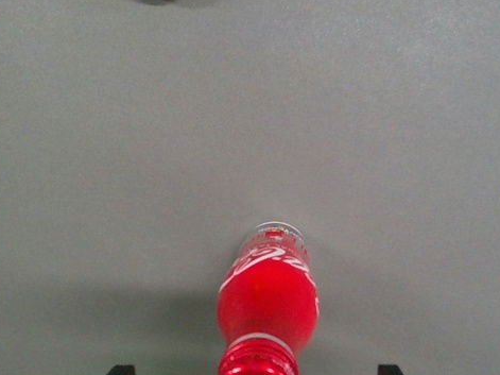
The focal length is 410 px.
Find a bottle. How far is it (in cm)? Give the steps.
Position in the image: (266, 306)
Opposite edges: (219, 326), (314, 328)
Size in pixels = sqrt((314 - 219)**2 + (328 - 326)**2) = 95 px
Real size ~ 4.8 cm
Distance = focal length * real size / size in pixels = 410 * 4.8 / 95 = 20.7 cm
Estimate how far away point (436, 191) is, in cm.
30.4
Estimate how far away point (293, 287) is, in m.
0.203
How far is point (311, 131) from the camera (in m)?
0.295
